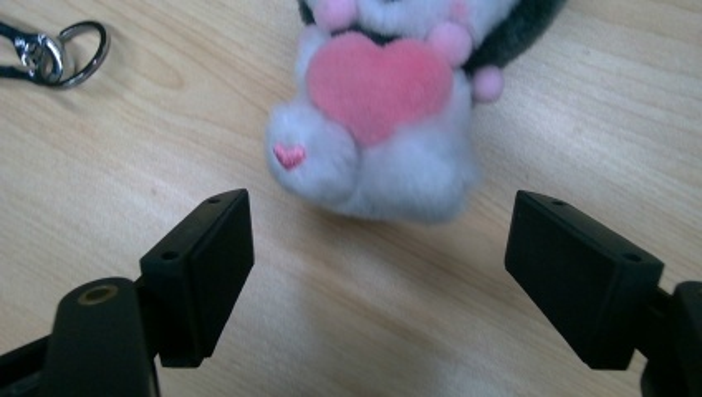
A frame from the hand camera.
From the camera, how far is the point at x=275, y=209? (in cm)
The depth is 12.9cm.

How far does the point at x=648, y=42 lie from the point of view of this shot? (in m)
Somewhere near 0.119m.

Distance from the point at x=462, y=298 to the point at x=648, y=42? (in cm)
10.6cm or so.

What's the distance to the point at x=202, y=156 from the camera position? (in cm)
Close to 13.1cm.

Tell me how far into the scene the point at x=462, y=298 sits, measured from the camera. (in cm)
The point at x=462, y=298 sits about 12.4cm away.

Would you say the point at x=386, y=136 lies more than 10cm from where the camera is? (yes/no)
No.

